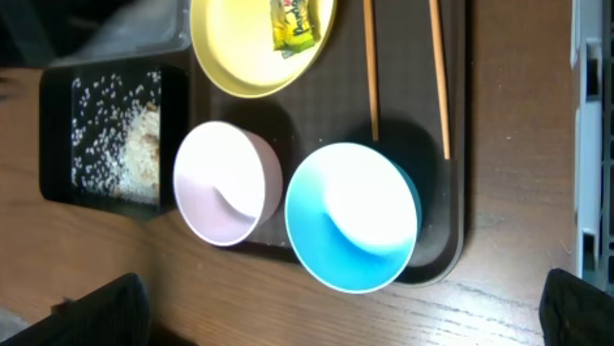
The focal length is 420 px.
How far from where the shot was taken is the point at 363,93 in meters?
0.373

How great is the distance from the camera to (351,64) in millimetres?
377

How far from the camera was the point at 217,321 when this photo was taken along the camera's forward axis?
1.636 feet

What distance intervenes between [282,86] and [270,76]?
0.109 feet

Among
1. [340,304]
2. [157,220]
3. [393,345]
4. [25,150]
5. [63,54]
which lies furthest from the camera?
[25,150]

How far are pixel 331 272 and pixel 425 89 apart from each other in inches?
6.72

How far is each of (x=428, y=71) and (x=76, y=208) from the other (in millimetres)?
558

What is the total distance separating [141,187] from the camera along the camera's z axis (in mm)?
556

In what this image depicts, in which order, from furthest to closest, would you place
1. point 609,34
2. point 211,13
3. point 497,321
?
point 211,13
point 497,321
point 609,34

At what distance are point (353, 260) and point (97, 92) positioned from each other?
0.449 m

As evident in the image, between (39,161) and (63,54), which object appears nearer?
(63,54)

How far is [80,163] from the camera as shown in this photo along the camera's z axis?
0.636m

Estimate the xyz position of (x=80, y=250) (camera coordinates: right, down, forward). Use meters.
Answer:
(-0.333, 0.113, 0.651)

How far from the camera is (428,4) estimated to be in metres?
0.333

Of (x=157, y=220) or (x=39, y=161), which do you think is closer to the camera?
(x=157, y=220)

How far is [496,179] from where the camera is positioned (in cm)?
31.6

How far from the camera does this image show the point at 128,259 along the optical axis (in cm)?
58.6

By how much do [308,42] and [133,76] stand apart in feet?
0.935

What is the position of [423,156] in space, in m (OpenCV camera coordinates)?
(0.096, -0.014, 0.345)

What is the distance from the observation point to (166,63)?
0.518 metres

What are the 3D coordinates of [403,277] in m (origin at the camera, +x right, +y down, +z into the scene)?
(0.083, 0.089, 0.362)

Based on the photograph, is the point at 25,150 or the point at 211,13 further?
the point at 25,150

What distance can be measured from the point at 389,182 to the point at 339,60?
12.1cm
